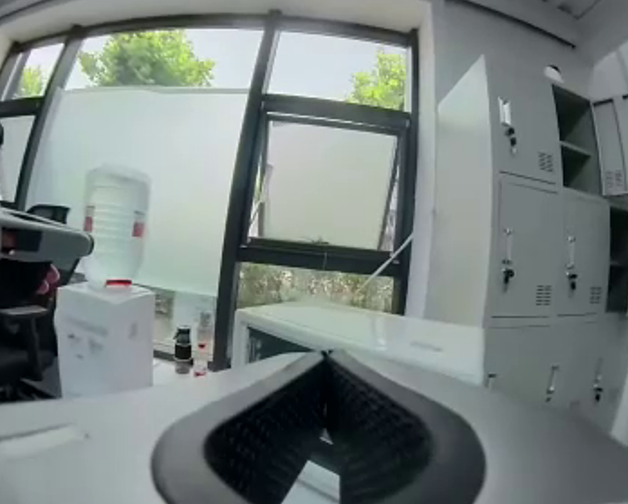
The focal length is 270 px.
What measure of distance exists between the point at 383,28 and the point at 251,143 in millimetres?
1146

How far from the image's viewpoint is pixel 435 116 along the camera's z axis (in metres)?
1.097

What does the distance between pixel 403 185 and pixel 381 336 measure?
1.134 m

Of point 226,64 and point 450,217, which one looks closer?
point 450,217

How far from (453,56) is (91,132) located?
2.242 meters

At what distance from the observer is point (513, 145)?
688 mm

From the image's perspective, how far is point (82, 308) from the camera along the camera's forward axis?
2.708 feet

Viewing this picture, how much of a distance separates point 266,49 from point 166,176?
93.7 cm

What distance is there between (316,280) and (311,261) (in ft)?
0.485

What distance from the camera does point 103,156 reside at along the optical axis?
1425 mm

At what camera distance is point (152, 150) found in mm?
1429

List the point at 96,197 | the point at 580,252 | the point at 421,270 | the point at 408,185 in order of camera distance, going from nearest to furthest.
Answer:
the point at 580,252
the point at 96,197
the point at 421,270
the point at 408,185

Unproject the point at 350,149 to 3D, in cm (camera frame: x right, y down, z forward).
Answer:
(21.3, -59.7, 150.3)

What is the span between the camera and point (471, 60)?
3.601 ft

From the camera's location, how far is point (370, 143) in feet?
4.890

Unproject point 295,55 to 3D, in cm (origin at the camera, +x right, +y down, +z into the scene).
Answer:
(-13.0, -119.4, 141.8)

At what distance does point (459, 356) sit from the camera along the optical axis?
331 millimetres

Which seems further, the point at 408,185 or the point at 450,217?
the point at 408,185

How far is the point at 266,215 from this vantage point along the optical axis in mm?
1590

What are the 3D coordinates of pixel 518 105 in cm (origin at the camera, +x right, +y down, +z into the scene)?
(68.5, -47.5, 69.3)

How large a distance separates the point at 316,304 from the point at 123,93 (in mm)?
1879

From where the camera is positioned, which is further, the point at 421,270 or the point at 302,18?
the point at 302,18

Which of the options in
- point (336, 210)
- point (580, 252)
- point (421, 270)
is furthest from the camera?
point (336, 210)
